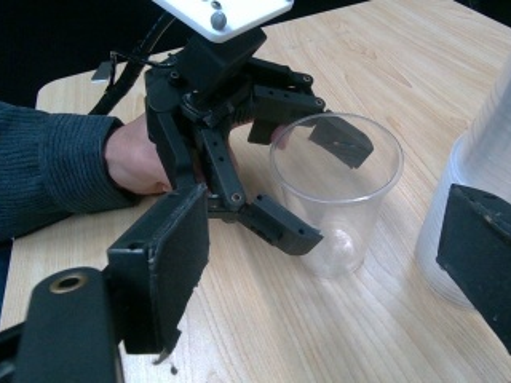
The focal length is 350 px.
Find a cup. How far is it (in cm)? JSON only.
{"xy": [344, 168], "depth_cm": 22.3}
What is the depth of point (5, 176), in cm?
25.1
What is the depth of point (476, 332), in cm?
20.8
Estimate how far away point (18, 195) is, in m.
0.255
